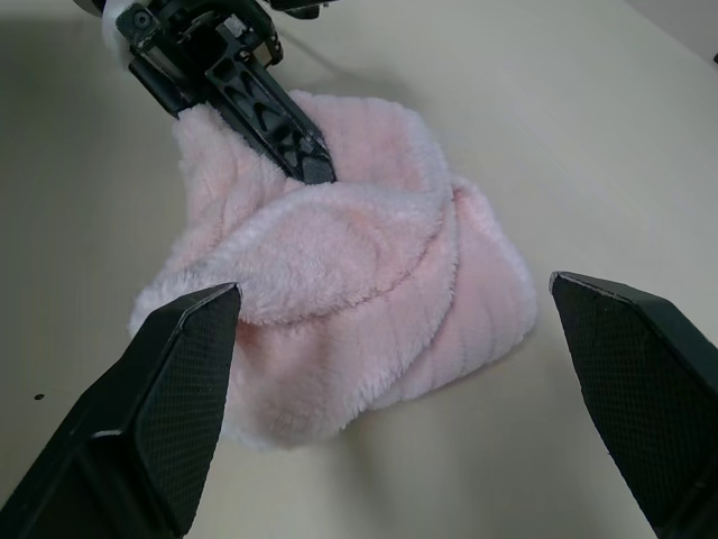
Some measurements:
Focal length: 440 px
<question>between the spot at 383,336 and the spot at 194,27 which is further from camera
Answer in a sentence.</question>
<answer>That's the spot at 194,27.</answer>
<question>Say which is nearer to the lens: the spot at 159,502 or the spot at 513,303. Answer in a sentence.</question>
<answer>The spot at 159,502 is closer to the camera.</answer>
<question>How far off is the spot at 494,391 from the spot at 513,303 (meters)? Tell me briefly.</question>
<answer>Close to 0.035 meters.</answer>
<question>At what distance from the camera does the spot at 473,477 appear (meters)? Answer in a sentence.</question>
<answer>The depth is 0.148 meters.</answer>
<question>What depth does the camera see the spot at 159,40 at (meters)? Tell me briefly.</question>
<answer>Maybe 0.170 meters.</answer>
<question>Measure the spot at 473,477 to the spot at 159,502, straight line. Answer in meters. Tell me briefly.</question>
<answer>0.116 meters or so.</answer>
